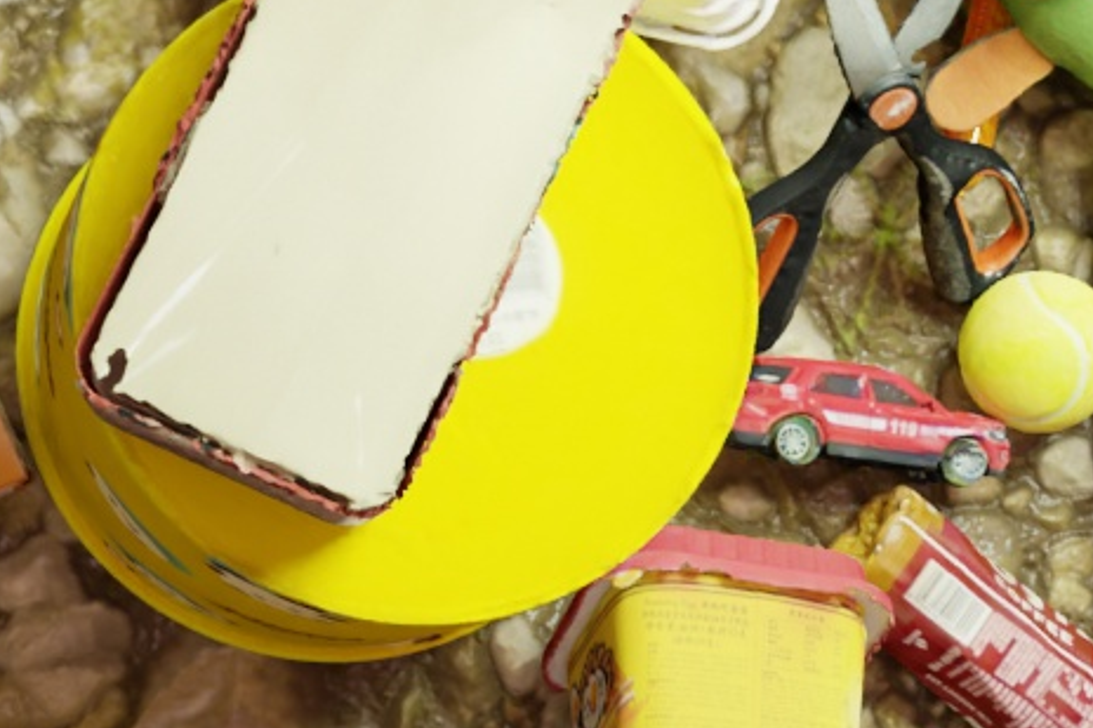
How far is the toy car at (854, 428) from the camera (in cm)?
85.1
